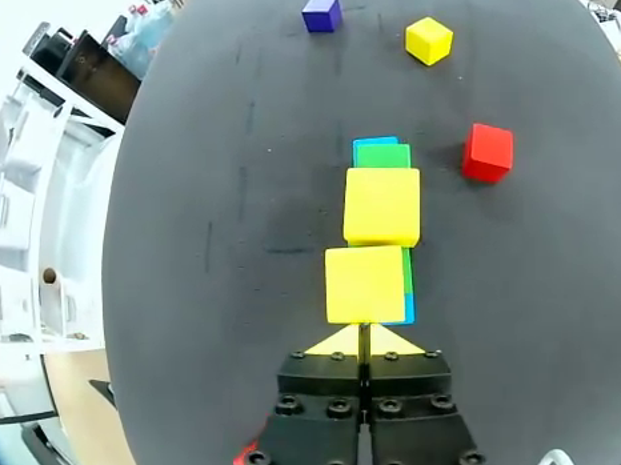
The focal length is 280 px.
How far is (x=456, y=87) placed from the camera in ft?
0.646

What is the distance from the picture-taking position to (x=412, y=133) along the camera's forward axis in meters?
0.201

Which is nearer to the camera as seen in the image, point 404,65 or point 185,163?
point 404,65

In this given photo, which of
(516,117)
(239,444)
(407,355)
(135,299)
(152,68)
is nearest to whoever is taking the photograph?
(407,355)

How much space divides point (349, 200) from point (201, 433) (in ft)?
0.878

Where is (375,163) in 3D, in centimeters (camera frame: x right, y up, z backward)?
(3.4, 3.7, -14.4)

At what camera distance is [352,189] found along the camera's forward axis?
11.8cm

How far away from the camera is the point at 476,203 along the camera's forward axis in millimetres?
179

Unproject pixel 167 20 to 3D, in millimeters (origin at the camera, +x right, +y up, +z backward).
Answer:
(-1016, 1310, -1251)

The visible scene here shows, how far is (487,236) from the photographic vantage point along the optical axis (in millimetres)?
173

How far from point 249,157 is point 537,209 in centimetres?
24.4

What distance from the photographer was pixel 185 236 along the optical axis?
24.5 cm

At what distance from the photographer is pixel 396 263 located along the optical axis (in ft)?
0.352

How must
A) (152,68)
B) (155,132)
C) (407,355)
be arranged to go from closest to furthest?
(407,355) < (155,132) < (152,68)

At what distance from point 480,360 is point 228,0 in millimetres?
549

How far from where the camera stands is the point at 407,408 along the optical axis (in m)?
0.063

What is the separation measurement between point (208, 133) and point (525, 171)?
292mm

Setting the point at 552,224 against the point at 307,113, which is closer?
the point at 552,224

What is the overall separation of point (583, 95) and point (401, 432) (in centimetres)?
32.9

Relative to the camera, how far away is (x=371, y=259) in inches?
4.38

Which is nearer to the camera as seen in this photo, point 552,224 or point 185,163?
point 552,224

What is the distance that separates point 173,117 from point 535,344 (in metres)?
0.415

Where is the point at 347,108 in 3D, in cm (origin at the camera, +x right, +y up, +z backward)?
(2.8, 10.5, -22.1)
